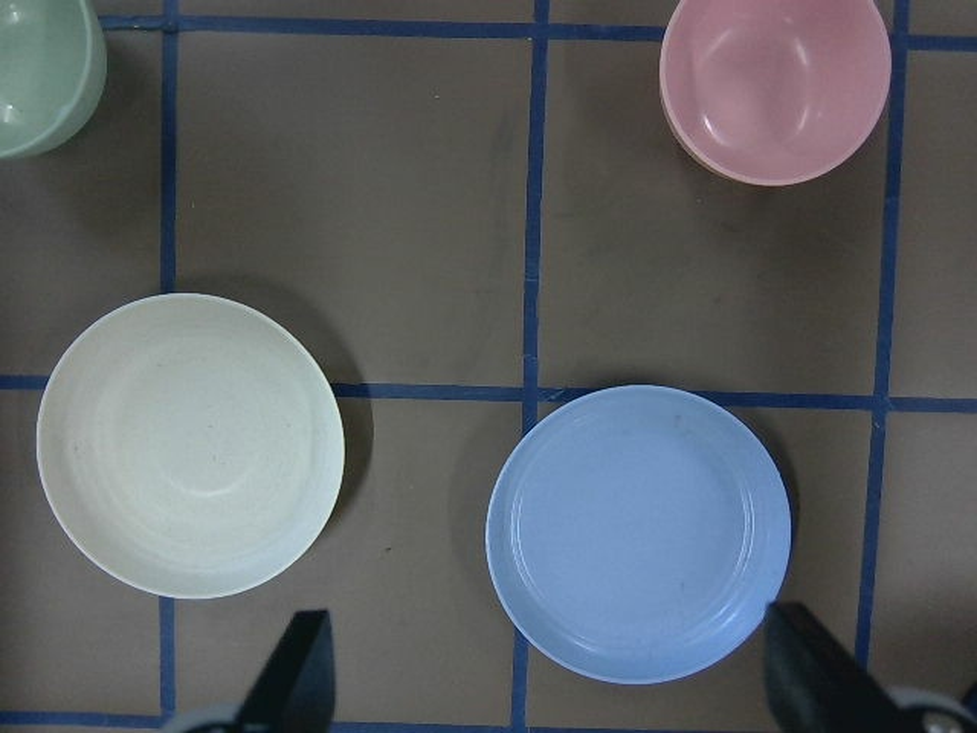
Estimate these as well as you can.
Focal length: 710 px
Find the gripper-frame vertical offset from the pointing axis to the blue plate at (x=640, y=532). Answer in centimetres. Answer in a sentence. For the arm to point straight at the blue plate at (x=640, y=532), its up/down shift in the gripper frame is 8.7 cm down.
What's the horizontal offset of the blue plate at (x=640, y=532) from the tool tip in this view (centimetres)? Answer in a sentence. For the fingers to line up with the blue plate at (x=640, y=532), the hand should shift 8.9 cm right.
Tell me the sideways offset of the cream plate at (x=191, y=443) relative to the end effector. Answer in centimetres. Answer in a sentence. The TCP must translate sideways to align with the cream plate at (x=191, y=443), by 21.9 cm left.
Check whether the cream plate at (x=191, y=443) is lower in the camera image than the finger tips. No.
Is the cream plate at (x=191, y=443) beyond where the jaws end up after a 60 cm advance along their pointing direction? no
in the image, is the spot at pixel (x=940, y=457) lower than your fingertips No.
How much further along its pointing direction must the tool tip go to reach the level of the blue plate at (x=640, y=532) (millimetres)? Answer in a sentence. The along-axis distance from the fingertips to the blue plate at (x=640, y=532) works out to 322 mm.
